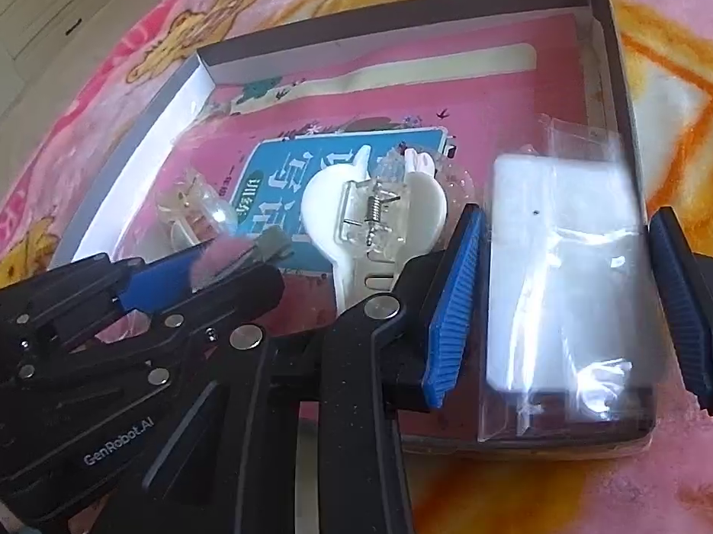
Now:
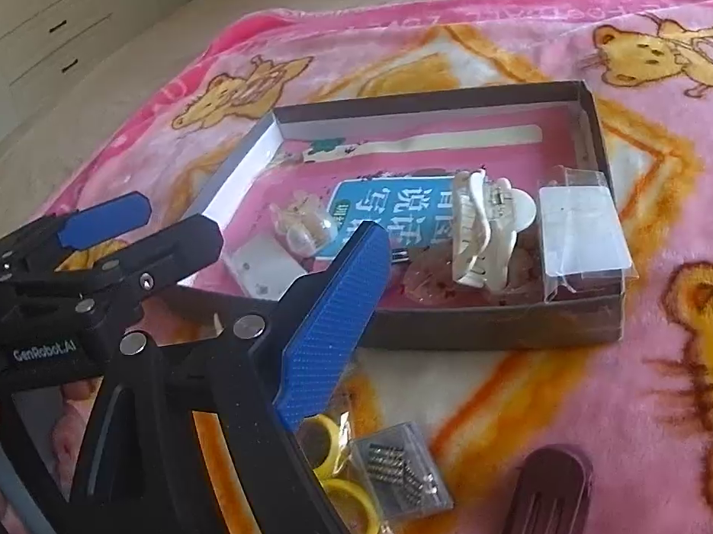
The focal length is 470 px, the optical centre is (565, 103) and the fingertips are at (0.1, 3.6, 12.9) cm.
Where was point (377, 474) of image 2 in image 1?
out of view
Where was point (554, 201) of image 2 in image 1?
[522, 193]
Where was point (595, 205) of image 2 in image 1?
[595, 213]
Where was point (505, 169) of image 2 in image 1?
[476, 114]
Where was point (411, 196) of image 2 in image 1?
[336, 165]
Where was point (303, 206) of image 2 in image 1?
[189, 192]
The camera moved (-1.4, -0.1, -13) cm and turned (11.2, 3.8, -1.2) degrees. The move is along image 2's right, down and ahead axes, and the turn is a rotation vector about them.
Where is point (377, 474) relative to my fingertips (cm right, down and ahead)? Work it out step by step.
Same point in image 1: out of view, so can't triangulate
Depth: about 13.8 cm
Right of the camera: about -7.9 cm
Down from the camera: about 15.6 cm
From the fingertips = (right, down, depth) - fingertips = (-7.9, 15.6, 13.8) - (0.1, 3.6, 12.9) = (-8.0, 12.0, 0.9) cm
Between the fingers? no
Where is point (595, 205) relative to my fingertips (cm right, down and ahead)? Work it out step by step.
Same point in image 1: (595, 213)
Lens distortion: small
With the camera's turn undone = (595, 213) rotated by (-11.2, -3.8, 1.2) degrees = (561, 316)
Shift in y = 316 - 205 = 111 px
Pixels from centre = 316 - 103 = 213 px
Depth = (focal length * move down - pixels from centre * move ahead) / shift = (470 * (-0.1) - 213 * (-13)) / 111 = (-47 - (-2769)) / 111 = 2722 / 111 = 24.5 cm
Right of the camera = (x - centre x) * depth / focal length = (595 - 565) * 24.5 / 470 = 1.6 cm
Down from the camera = (y - centre y) * depth / focal length = (205 - 103) * 24.5 / 470 = 5.3 cm
From the fingertips = (right, down, depth) - fingertips = (1.6, 5.3, 24.5) - (0.1, 3.6, 12.9) = (1.5, 1.7, 11.6) cm
Between the fingers? no
